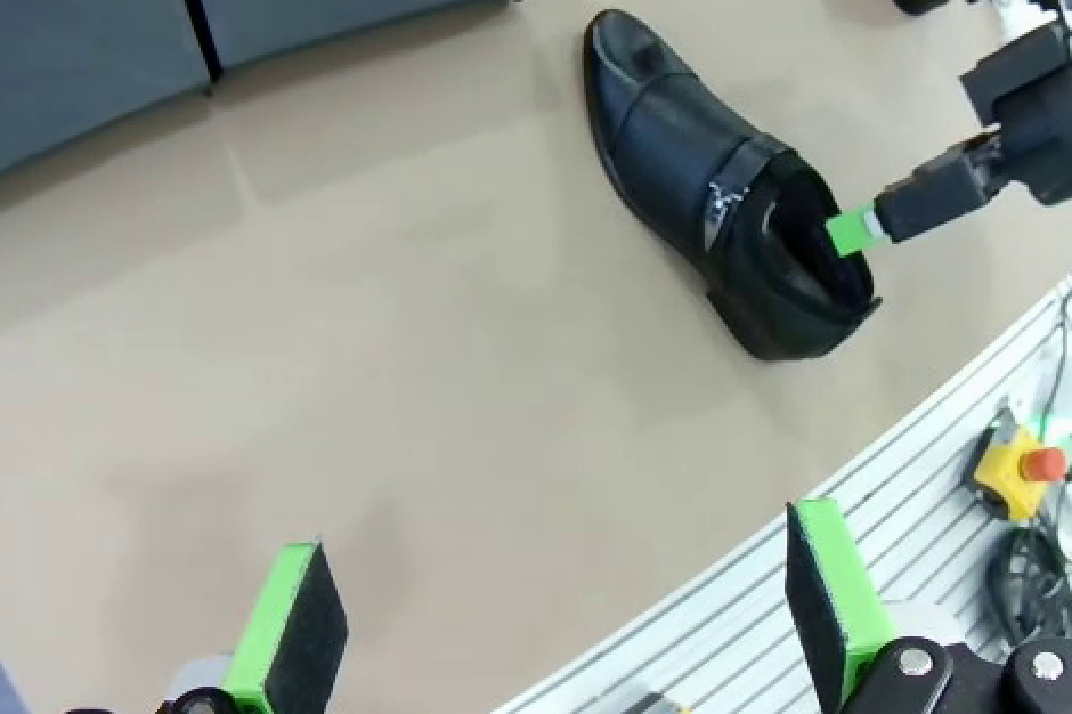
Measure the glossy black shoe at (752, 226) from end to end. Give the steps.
Physical size ~ 26.6 cm
Edges: (589, 29), (845, 338)
Apparent size = sqrt((845 - 589)**2 + (338 - 29)**2) = 401 px
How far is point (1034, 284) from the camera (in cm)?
70.1
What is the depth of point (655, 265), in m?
0.56
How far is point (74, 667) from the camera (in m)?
0.38
